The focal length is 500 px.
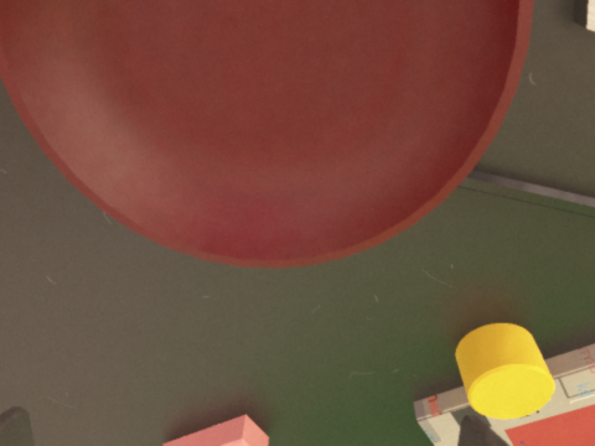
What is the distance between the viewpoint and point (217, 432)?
9.13 inches

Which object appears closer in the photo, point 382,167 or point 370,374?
point 382,167

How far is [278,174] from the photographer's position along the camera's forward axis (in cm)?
15.5

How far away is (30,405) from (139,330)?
3.18 inches

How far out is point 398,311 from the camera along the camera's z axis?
0.194 metres

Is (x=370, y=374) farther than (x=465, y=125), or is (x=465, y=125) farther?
(x=370, y=374)

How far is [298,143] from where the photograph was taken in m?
0.152

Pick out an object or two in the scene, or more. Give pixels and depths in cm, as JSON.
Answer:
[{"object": "bowl", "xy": [262, 113], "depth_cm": 14.7}, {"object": "cylinder", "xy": [503, 372], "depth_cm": 17.8}]

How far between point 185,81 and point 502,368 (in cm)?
14.5

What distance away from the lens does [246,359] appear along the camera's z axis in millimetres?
213

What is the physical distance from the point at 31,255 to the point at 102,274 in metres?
0.026

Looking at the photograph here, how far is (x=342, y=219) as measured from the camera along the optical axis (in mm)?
150

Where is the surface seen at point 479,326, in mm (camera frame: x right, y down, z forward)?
(72, 41, 197)

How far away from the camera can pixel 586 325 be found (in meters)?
0.194

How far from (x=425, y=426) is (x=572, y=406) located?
2.39 inches

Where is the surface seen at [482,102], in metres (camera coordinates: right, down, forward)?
(0.047, -0.030, 0.124)

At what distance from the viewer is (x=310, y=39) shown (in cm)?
13.5
